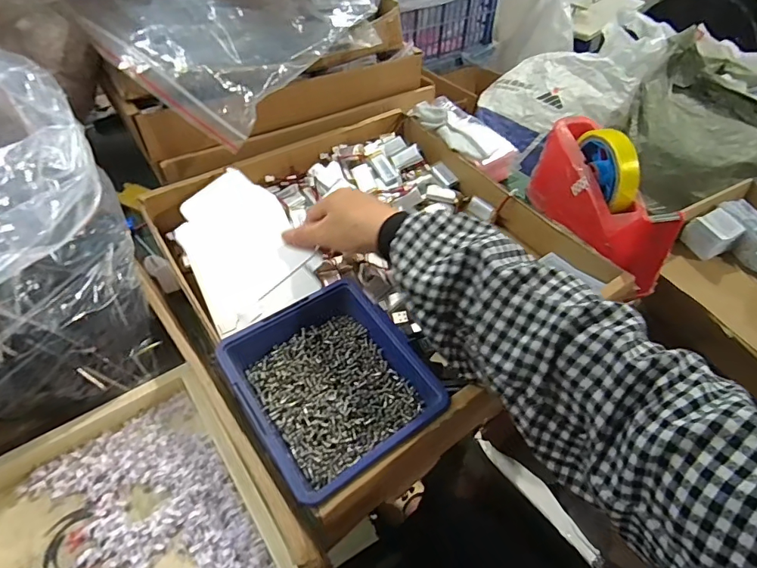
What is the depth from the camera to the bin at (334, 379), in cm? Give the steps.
Edges: (276, 312), (377, 462)
Actual size across the line of sight ≈ 13.9 cm
Apparent size = sqrt((377 - 276)^2 + (462 - 312)^2) = 181 px
Focal length ≈ 470 px
Distance = focal length * actual size / apparent size = 470 * 13.9 / 181 = 36.1 cm
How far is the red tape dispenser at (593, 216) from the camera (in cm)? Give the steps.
Edges: (545, 141), (672, 249)
Actual size across the line of sight ≈ 17.9 cm
Apparent size = sqrt((672 - 545)^2 + (249 - 141)^2) = 167 px
Distance = focal length * actual size / apparent size = 470 * 17.9 / 167 = 50.4 cm
